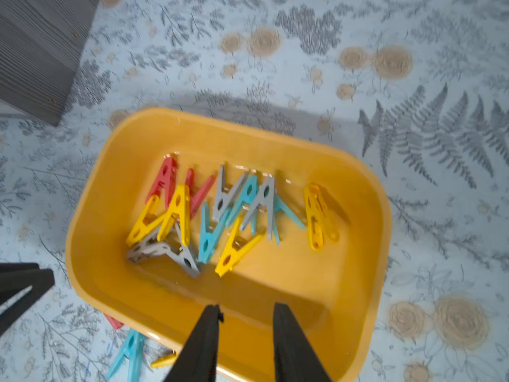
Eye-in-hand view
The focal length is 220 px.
Q: What distance along the pointing axis separates the jaws from the yellow clothespin at pixel <314, 218> (millimetres)? A rough figure will do.
A: 121 millimetres
Q: Project the fingertip-to-clothespins at pixel <206, 218> vector onto the approach axis: how long is it (millimetres)? A rough figure will do.
A: 134 millimetres
Q: what sideways move puts the gripper in line with the clothespins at pixel <206, 218> (millimetres)? A rough figure will do.
A: left: 43 millimetres
Q: What left-right shift would put the TCP in line with the yellow clothespin at pixel <314, 218> (millimetres)? A rough figure will do.
A: right: 65 millimetres
